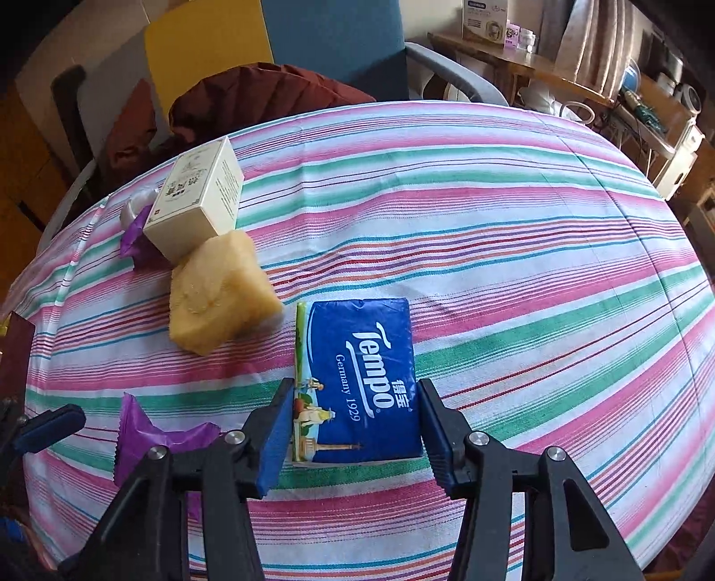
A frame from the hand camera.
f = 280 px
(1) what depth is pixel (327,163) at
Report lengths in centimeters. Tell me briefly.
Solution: The distance between the lens and pixel (327,163) is 21.5 centimeters.
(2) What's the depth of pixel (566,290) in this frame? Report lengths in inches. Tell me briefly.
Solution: Pixel (566,290) lies at roughly 5.7 inches from the camera.
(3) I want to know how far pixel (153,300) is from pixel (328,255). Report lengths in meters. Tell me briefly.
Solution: The distance separating pixel (153,300) and pixel (328,255) is roughly 0.141 meters.
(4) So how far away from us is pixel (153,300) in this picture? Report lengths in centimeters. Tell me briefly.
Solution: Pixel (153,300) is at a depth of 17.0 centimeters.
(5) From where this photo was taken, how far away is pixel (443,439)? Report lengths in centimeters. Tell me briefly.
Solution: The distance from the camera to pixel (443,439) is 8.0 centimeters.
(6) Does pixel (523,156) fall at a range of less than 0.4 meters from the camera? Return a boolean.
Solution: true
